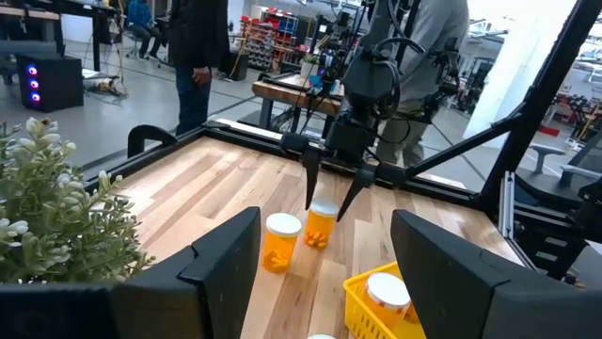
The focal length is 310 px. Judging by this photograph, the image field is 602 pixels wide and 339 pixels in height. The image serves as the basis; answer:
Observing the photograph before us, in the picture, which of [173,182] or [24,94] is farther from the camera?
[24,94]

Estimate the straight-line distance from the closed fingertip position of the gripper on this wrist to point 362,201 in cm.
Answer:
54.3

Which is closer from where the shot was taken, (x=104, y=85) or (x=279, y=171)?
(x=279, y=171)

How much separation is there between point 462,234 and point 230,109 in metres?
3.432

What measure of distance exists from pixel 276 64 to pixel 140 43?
2284mm

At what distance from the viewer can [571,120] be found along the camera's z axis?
4.050 m

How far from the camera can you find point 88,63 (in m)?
3.840

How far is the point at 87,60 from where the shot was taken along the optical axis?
151.47 inches

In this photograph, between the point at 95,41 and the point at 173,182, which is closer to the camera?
the point at 173,182

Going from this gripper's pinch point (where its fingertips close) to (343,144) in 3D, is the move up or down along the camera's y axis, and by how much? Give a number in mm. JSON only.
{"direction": "up", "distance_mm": 58}

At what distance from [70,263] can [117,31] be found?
5385mm

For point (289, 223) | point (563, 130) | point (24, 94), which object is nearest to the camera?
point (289, 223)

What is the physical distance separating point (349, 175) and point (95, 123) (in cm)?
294.5

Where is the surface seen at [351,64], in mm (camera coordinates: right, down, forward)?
(64, -144, 406)

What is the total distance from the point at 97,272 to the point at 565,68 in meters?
0.780

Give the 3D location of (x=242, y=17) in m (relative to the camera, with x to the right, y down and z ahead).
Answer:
(-0.881, -2.238, 4.385)

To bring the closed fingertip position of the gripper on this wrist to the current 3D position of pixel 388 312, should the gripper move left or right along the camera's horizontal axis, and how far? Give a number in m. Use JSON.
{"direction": "right", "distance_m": 0.074}

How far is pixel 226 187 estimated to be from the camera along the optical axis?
571 millimetres

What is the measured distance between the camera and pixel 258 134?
838 millimetres

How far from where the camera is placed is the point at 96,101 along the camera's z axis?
338.4 cm

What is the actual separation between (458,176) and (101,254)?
11.088 feet

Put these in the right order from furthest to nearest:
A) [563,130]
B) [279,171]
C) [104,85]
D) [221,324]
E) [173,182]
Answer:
[563,130] → [104,85] → [279,171] → [173,182] → [221,324]

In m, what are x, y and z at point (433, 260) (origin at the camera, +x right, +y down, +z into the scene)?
(0.034, 0.023, 0.079)

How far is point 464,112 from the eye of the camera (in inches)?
178.11

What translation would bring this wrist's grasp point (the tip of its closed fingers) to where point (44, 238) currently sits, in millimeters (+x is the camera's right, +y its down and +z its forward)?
(-123, 10, 22)

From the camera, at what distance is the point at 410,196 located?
0.717 m

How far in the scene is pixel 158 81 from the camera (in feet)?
15.550
